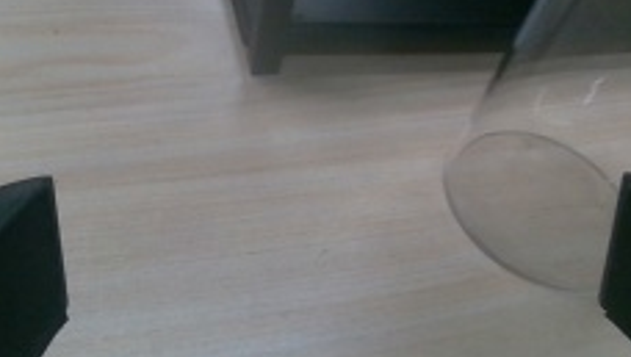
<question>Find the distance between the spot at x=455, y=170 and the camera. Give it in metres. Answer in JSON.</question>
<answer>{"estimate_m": 0.187}</answer>
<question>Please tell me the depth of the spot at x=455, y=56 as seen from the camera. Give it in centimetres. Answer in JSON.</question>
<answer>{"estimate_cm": 23.8}</answer>
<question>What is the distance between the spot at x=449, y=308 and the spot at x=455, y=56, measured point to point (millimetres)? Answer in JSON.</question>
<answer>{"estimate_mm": 110}</answer>
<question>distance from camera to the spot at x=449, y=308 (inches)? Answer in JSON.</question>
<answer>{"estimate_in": 6.6}</answer>
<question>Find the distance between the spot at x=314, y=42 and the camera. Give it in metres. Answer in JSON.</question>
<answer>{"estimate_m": 0.208}</answer>
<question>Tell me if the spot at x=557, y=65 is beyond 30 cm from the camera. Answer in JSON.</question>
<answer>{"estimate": false}</answer>
